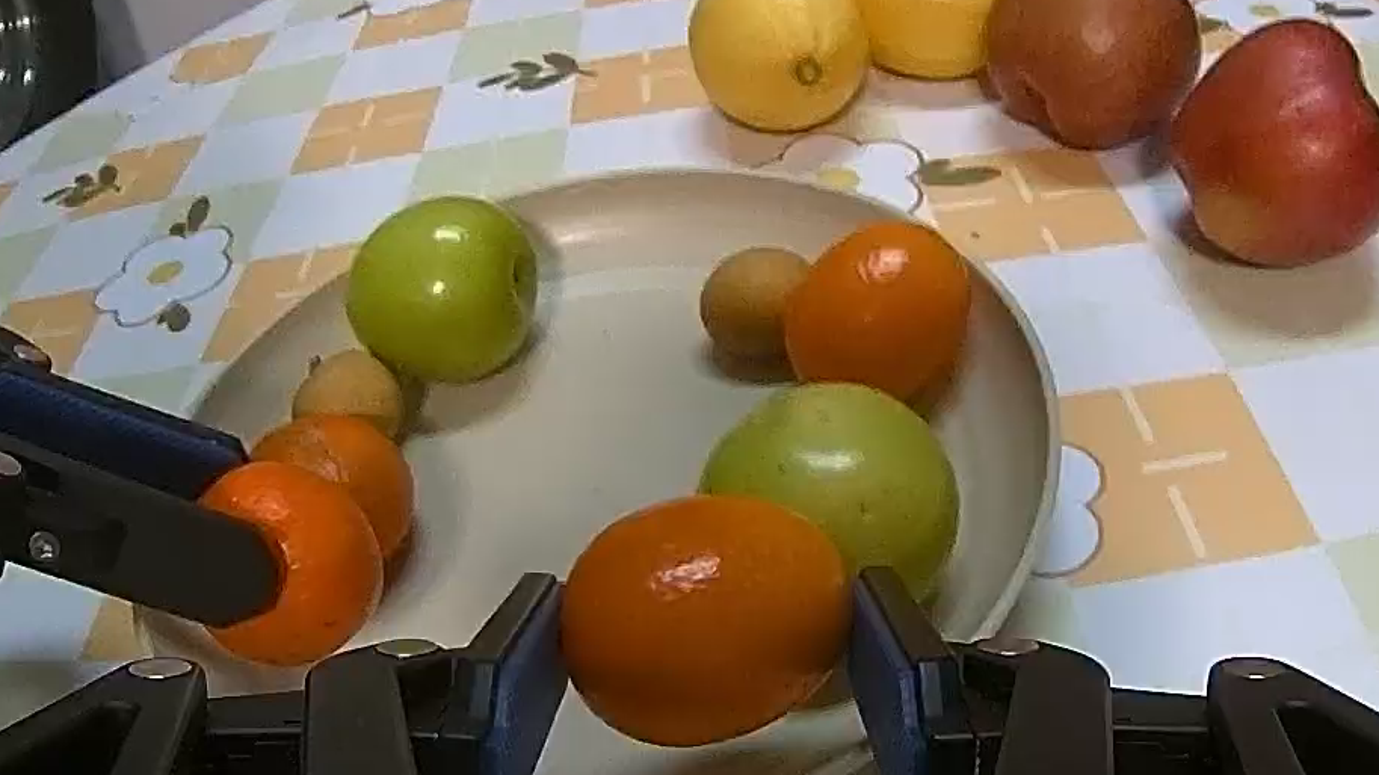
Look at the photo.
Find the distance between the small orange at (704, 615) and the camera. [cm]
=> 13.2
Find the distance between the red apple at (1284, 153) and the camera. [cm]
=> 24.0
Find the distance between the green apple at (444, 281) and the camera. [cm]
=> 26.2
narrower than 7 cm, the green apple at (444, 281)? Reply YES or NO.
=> YES
